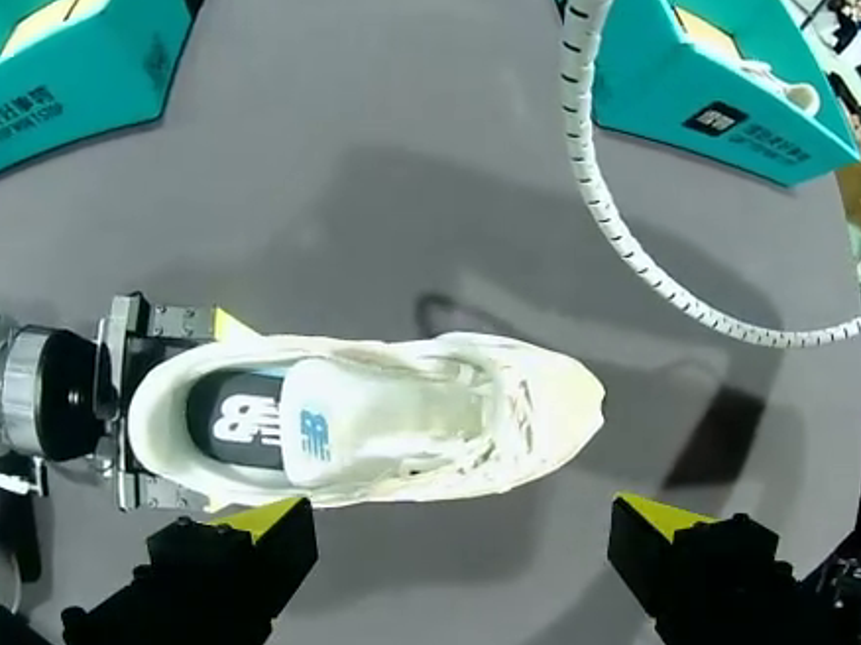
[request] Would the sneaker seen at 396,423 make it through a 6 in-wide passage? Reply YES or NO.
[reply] YES.
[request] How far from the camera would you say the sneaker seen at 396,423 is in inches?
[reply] 8.2
